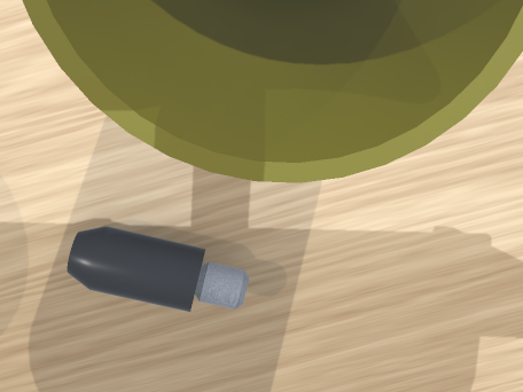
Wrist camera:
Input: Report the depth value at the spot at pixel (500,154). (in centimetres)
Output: It's about 22.1 centimetres away.
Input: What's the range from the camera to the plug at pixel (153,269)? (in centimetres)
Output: About 21.9 centimetres from the camera.
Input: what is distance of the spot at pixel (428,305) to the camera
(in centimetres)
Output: Estimated at 23.9 centimetres.
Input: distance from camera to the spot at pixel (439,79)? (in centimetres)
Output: Close to 11.3 centimetres.
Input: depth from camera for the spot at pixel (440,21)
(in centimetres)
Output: Its depth is about 12.6 centimetres.
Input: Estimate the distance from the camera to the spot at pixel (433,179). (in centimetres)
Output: Around 22.4 centimetres.
